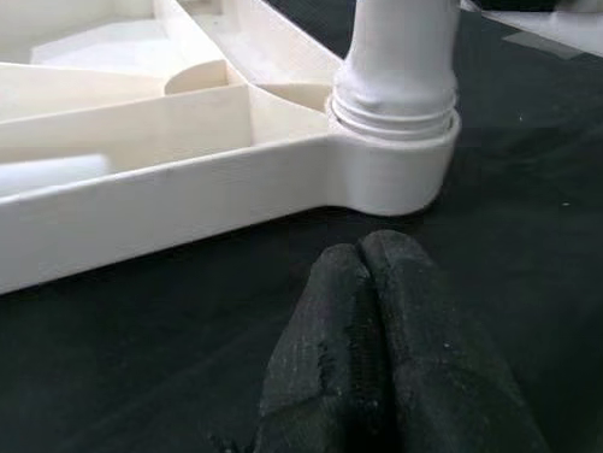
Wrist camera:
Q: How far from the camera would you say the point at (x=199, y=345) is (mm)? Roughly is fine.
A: 167 mm.
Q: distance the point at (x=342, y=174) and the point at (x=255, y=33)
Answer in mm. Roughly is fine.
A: 190 mm.
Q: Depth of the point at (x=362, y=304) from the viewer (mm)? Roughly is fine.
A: 72 mm.
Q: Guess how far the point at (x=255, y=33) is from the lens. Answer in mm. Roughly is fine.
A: 340 mm.
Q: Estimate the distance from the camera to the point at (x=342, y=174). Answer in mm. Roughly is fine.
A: 197 mm.
